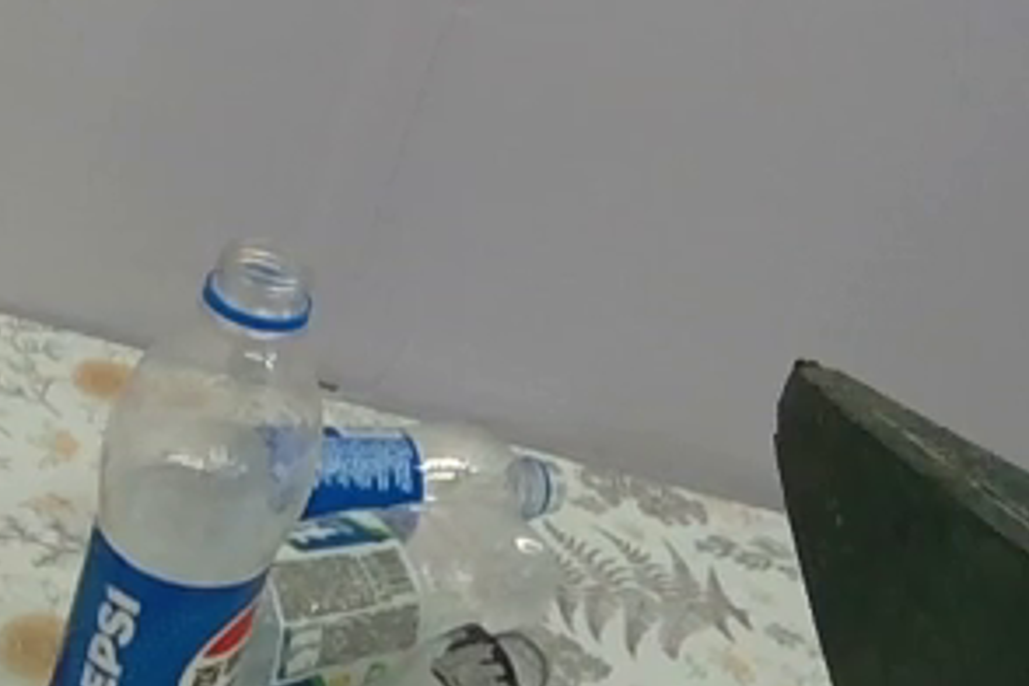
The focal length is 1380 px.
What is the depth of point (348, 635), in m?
0.53
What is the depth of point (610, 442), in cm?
81.6
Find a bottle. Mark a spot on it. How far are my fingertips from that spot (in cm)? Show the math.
Where the fingertips would meet: pixel (379, 396), depth ~ 14.9 cm
Bottle: pixel (215, 425), depth ~ 38.1 cm
Forward = object depth - fingertip depth = 38.1 - 14.9 = 23.2 cm
Right of the fingertips ~ -4.8 cm
Down from the fingertips ~ 3.6 cm
Distance = sqrt(forward**2 + right**2 + down**2) = sqrt(23.2**2 + (-4.8)**2 + 3.6**2) = 24.0 cm
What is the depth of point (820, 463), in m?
0.14
